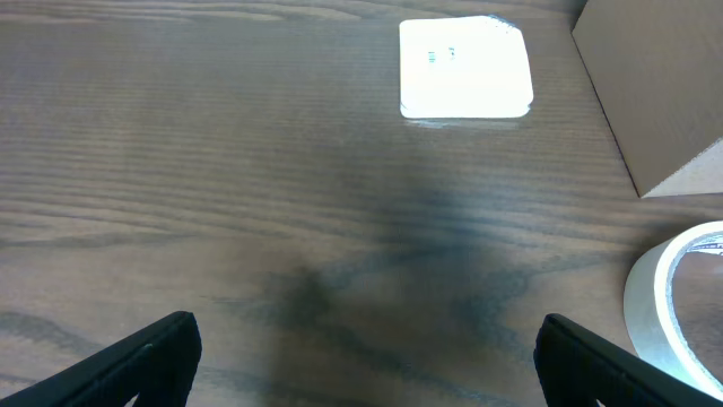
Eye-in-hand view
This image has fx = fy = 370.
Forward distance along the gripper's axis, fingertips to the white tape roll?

4.4 cm.

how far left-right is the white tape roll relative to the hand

Right 12.3 cm.

